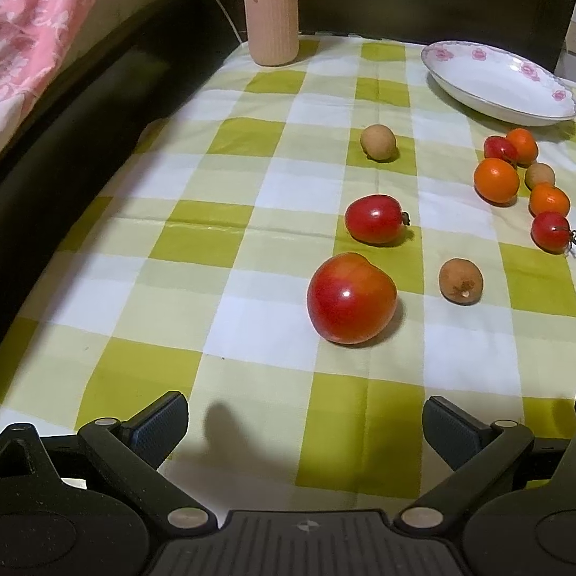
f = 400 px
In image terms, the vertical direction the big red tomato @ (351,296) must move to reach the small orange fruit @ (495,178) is up.
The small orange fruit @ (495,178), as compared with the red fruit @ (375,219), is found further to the right in the image.
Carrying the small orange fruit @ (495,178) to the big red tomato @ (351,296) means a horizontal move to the left in the frame.
